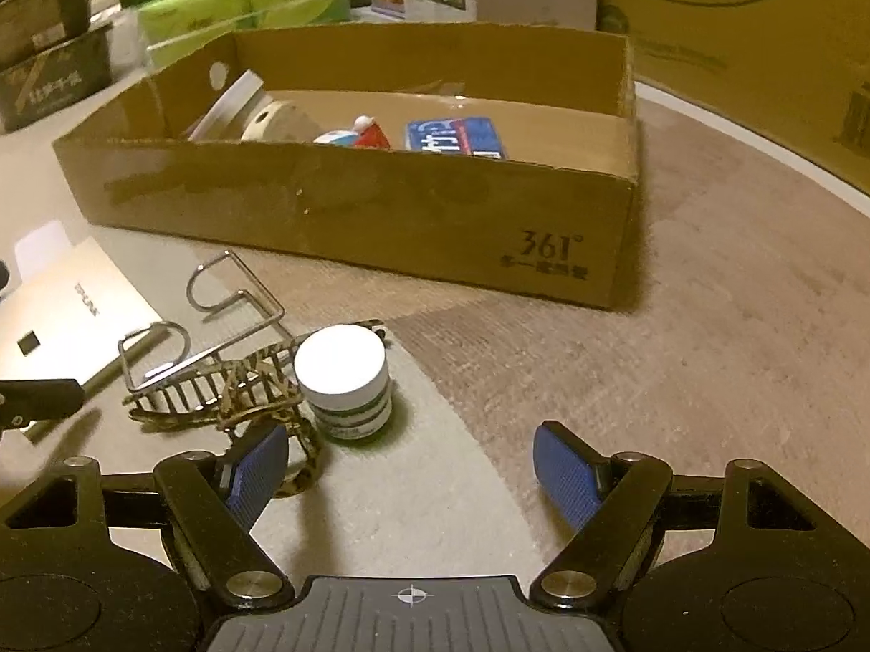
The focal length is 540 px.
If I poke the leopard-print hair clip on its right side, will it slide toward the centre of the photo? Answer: No.
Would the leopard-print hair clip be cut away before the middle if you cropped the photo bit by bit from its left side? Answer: Yes.
